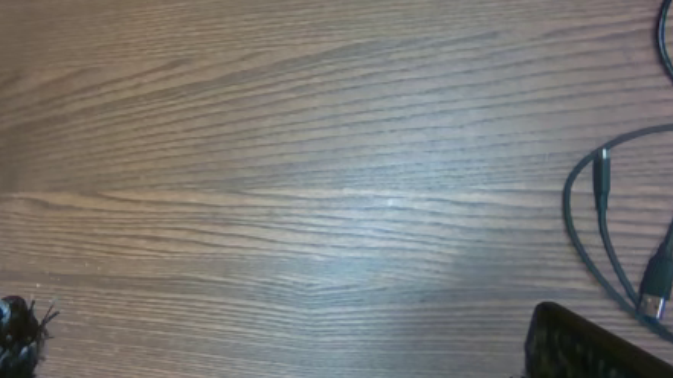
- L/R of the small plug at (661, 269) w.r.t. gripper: right
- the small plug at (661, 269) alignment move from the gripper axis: right 24 centimetres; down 14 centimetres
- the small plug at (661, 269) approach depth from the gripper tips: 19 centimetres
